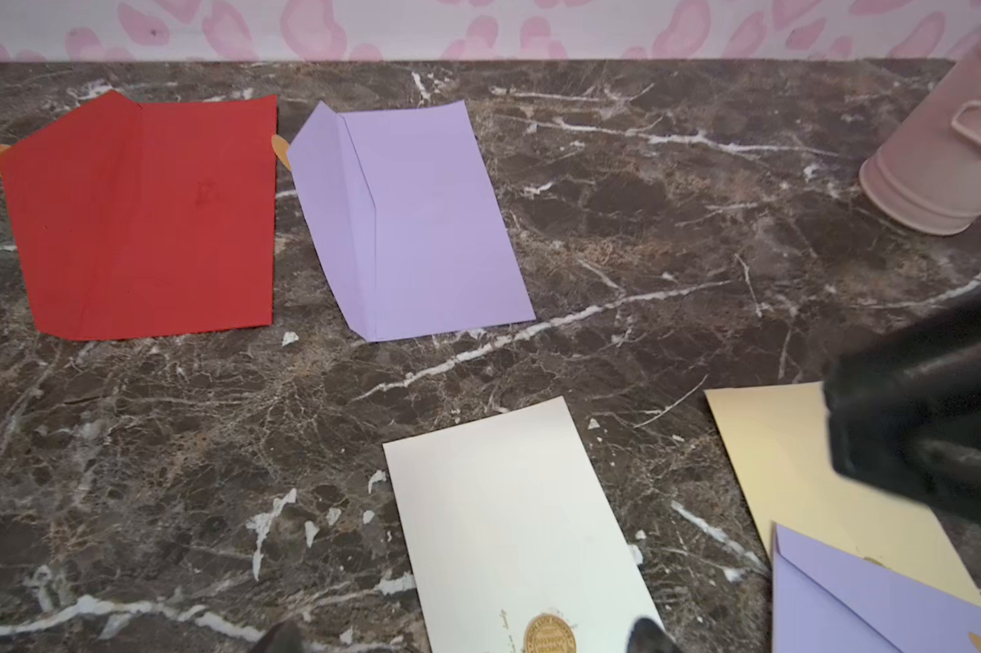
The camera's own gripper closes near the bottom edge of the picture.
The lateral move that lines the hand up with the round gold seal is 0.041 metres right.
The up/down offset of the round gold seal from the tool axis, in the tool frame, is 0.108 metres down.
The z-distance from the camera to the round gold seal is 0.211 metres.
